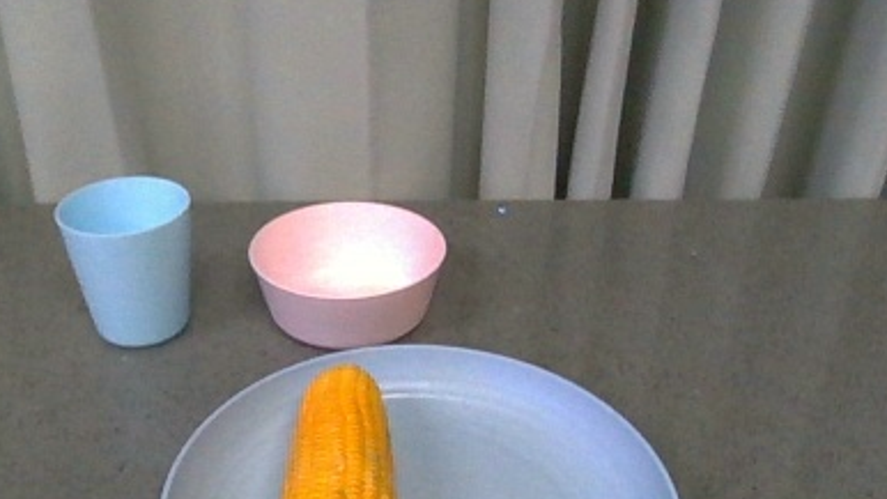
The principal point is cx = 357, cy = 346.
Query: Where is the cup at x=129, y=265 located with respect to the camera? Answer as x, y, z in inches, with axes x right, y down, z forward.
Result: (-4.9, -1.8, 19.8)
